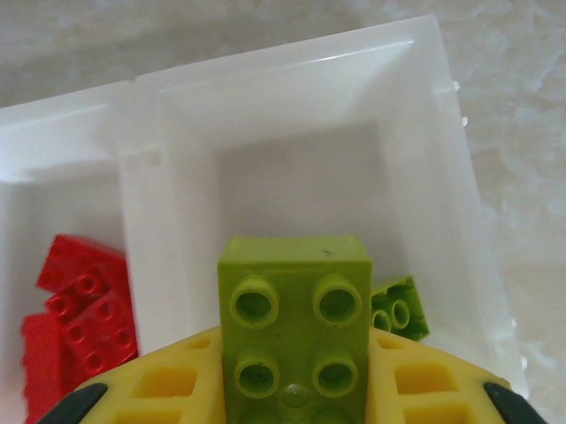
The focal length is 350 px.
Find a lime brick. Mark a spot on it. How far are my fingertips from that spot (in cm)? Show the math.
Where the fingertips would meet: at (285, 347), depth ≈ 9.3 cm
Lime brick: at (294, 309), depth ≈ 7.1 cm
Ahead = object depth − fingertip depth = 7.1 − 9.3 = -2.2 cm
Right of the fingertips ≈ 0.2 cm
Down from the fingertips ≈ -1.6 cm
Distance = √(ahead² + right² + down²) = √((-2.2)² + 0.2² + (-1.6)²) = 2.7 cm
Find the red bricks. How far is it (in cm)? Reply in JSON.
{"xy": [80, 319], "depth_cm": 16.4}
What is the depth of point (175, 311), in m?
0.127
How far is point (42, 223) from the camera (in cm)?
21.7
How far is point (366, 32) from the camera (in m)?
0.132
